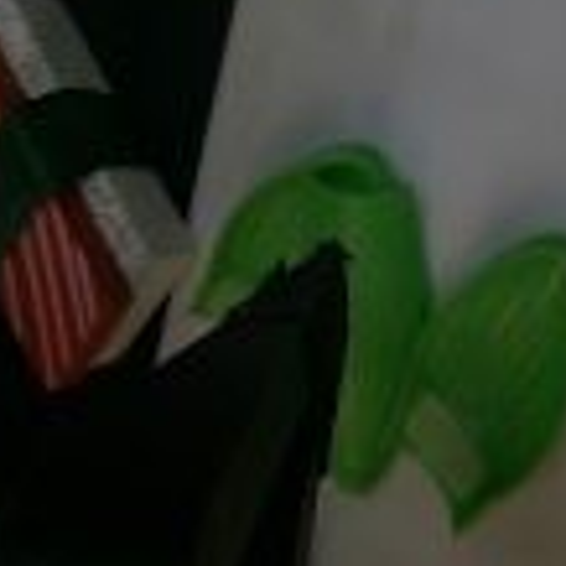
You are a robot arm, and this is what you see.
Prompt: Is the point at (558, 454) at a shallower depth than the point at (210, 428)? Write 1 for yes and 0 for no.
Response: 0

Prompt: Is the point at (485, 173) at a shallower depth than the point at (158, 75)? Write 1 for yes and 0 for no.
Response: 1

Prompt: Is the point at (153, 54) at a shallower depth than the point at (360, 251)? Write 1 for yes and 0 for no.
Response: 0

Prompt: Please tell me the depth of the red-and-white striped block at (49, 163) as seen from the camera. I need it in inches.
Response: 8.1 inches

Prompt: How far back from the lens is the point at (90, 184)? I need it in inches.
Response: 8.2 inches

Prompt: Estimate how far the red-and-white striped block at (49, 163) lies from the point at (153, 54) in the physical scene. I need it in inches.
Response: 1.5 inches

Prompt: What is the Euclidean distance between the point at (360, 251) and the point at (158, 75)? I need it in inches.
Response: 2.9 inches

